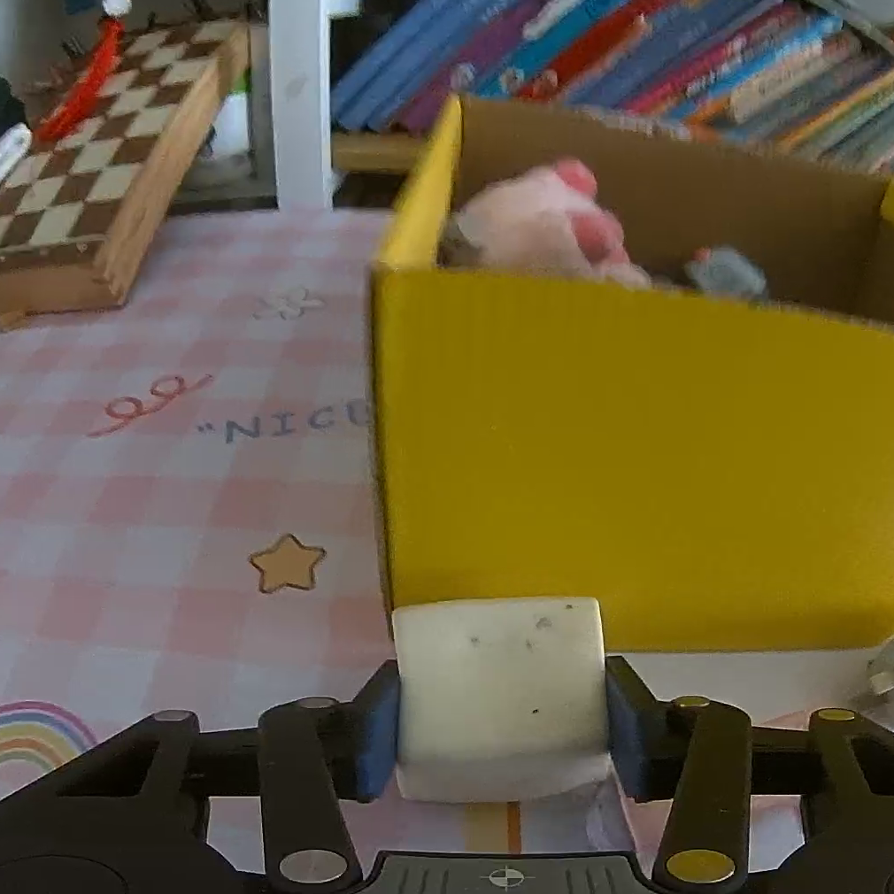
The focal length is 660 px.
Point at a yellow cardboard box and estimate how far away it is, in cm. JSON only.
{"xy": [685, 477], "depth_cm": 14.4}
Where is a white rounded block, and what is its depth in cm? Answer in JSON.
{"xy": [499, 681], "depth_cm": 14.9}
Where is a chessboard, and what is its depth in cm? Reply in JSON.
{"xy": [100, 167], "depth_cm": 31.5}
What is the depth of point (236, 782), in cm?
8.6
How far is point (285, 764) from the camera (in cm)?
8.0
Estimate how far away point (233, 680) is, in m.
0.179
